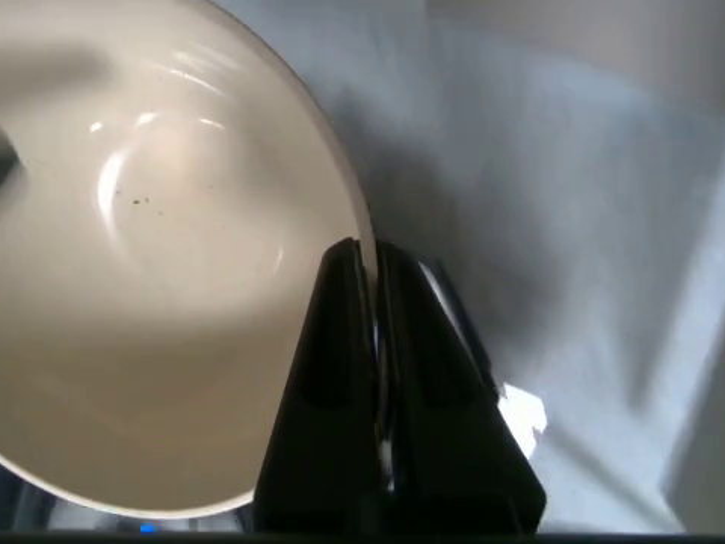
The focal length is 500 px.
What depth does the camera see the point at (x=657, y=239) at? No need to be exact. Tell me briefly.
That's 650 millimeters.
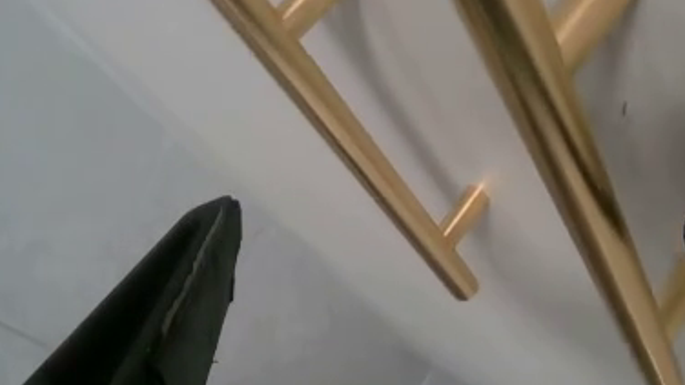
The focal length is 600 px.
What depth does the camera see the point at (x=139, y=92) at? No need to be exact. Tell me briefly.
That's 545 millimeters.
